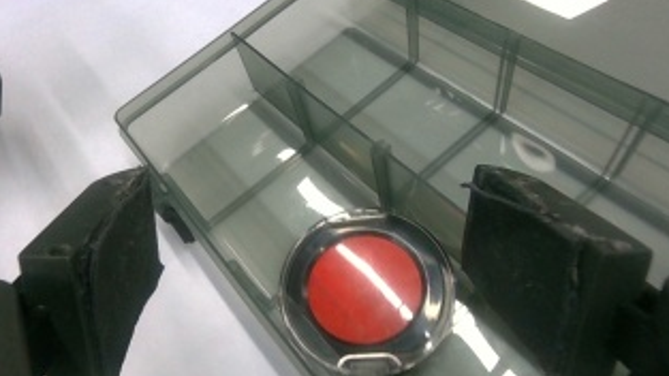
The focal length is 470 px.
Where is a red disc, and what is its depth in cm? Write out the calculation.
Position in the image: (364, 280)
Opposite edges: (325, 329), (404, 250)
Apparent size = sqrt((404 - 325)^2 + (329 - 250)^2) = 112 px
Real size: about 4.0 cm
Depth = focal length * real size / apparent size = 470 * 4.0 / 112 = 16.8 cm
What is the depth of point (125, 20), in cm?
31.2
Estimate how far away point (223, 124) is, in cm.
23.5
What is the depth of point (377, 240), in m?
0.171
